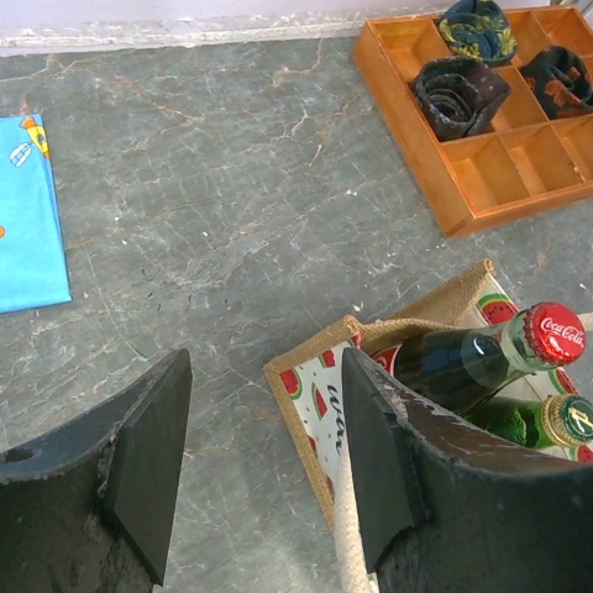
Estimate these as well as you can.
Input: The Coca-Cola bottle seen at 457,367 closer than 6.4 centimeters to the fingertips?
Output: nope
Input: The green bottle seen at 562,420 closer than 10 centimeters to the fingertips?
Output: nope
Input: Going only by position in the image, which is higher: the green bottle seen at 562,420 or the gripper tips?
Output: the gripper tips
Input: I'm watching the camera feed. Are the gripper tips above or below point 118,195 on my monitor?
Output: below
